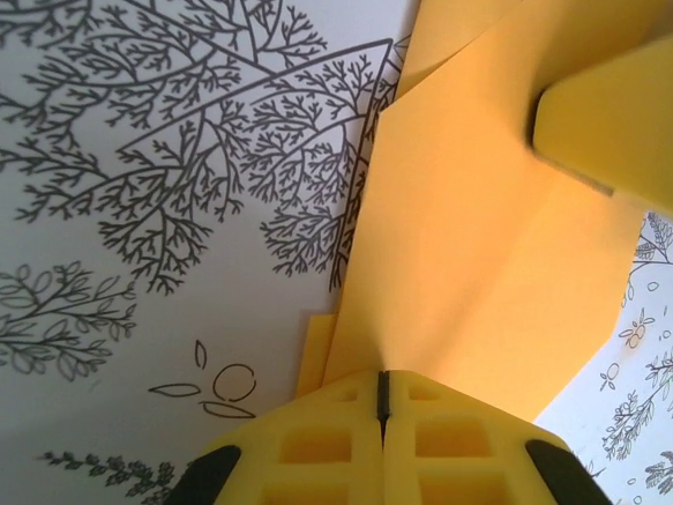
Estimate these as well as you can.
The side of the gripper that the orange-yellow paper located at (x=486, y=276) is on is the right.
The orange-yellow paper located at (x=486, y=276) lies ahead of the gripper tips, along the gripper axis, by 2.1 cm.
